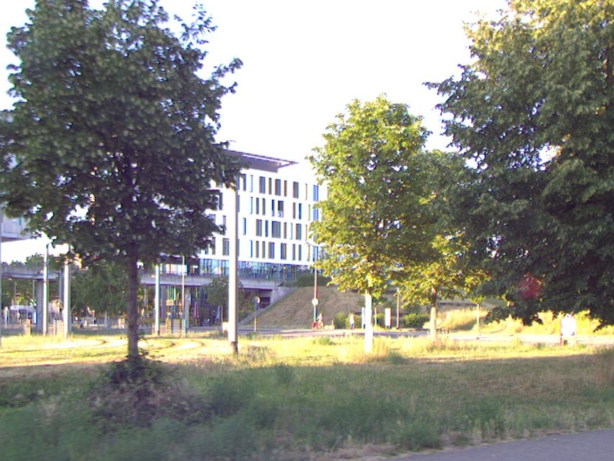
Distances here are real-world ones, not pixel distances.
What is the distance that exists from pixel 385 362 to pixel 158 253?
10845mm

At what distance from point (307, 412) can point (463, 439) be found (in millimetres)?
2294

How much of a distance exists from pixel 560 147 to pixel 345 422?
384 inches

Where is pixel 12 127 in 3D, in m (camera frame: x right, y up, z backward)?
(-3.69, 1.25, -8.42)

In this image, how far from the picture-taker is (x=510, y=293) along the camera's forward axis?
14618mm

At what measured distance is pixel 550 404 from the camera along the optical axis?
33.5 feet

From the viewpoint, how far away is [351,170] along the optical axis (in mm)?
21754

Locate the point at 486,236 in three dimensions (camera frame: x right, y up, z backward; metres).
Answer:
(3.95, -0.16, -15.93)

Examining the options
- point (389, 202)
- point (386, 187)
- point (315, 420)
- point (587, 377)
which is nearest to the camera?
point (315, 420)

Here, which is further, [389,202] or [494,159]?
[389,202]

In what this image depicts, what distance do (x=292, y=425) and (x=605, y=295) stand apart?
8.94 m

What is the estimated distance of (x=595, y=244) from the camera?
13.4 meters

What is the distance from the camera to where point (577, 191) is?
42.7 ft

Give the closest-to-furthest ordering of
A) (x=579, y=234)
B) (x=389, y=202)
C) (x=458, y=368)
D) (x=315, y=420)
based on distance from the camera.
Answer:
(x=315, y=420) < (x=579, y=234) < (x=458, y=368) < (x=389, y=202)

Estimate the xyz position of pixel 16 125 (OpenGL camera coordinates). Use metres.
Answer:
(-3.36, 1.17, -7.78)

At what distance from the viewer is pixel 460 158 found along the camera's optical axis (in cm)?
1667

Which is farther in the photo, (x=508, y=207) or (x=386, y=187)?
(x=386, y=187)

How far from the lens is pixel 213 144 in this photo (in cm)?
916

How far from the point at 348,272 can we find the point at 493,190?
10.3m

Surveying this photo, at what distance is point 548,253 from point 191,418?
9.48m

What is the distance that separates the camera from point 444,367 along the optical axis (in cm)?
1836

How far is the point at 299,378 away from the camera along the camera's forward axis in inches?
516

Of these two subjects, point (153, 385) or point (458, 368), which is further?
point (458, 368)
